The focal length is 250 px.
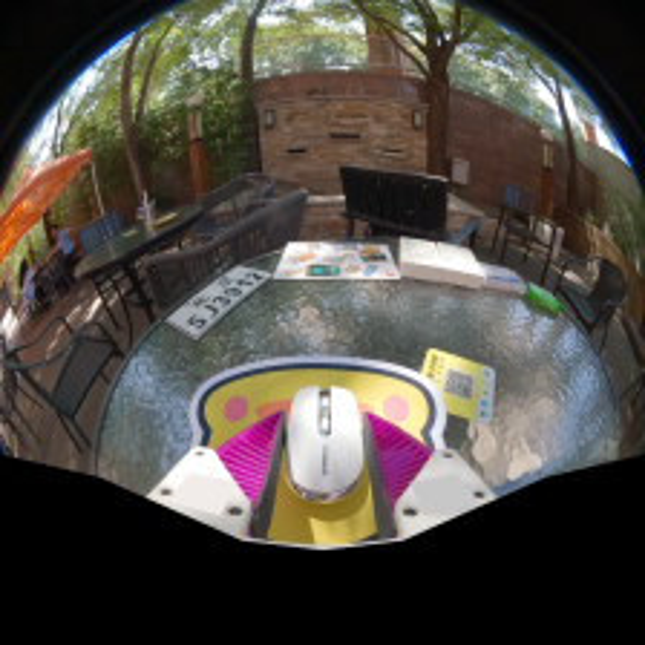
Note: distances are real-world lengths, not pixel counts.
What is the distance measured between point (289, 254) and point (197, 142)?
3.22 meters

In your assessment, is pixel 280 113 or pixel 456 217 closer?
pixel 456 217

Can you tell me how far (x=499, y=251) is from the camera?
225.0 cm

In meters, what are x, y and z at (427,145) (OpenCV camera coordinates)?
(1.631, -2.746, 2.936)

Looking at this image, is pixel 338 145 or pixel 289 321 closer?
pixel 289 321

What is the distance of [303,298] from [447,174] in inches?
173.98

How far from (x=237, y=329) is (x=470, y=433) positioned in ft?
0.97

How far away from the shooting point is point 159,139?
2375 mm

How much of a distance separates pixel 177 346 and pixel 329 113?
13.105 ft

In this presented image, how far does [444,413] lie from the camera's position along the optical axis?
0.21 meters

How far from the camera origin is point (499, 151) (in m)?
2.78

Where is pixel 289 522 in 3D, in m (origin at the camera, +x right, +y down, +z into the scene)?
(-0.025, 0.148, 0.139)

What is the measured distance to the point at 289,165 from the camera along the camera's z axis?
132.25 inches

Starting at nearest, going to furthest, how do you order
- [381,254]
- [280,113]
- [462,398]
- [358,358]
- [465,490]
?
[465,490] → [462,398] → [358,358] → [381,254] → [280,113]

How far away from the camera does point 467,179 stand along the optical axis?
3.30 metres

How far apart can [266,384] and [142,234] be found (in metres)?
1.06

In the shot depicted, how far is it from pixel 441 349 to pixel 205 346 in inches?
11.32

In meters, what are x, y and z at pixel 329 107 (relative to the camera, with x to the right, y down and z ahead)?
(0.101, -3.174, 2.702)

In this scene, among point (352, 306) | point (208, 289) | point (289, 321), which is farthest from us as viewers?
point (208, 289)

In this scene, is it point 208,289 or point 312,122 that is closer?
point 208,289

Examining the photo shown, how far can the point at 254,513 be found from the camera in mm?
65

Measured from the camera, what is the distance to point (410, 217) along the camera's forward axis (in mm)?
853

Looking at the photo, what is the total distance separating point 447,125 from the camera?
2.75m
